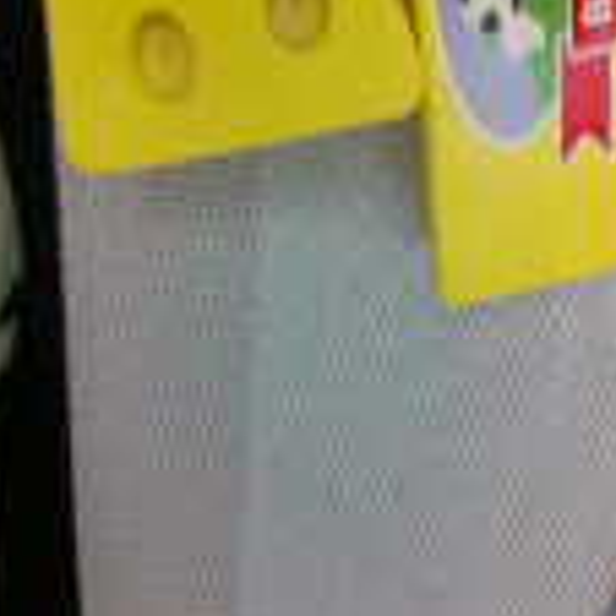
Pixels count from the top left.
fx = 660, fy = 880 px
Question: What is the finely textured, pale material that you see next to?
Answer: It is next to two yellow items, one with round dimples and one with a printed design.

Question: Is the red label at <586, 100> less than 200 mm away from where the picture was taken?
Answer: Yes

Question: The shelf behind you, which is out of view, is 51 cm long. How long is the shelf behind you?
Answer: 51 cm

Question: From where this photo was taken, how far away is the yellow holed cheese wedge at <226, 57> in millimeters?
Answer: 83 mm

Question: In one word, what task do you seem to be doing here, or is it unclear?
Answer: Unclear

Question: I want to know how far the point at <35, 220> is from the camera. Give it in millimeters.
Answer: 121 mm

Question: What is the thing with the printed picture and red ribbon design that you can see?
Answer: It looks like a printed package or box.

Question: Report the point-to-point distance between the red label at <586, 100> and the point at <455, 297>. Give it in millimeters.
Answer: 30 mm

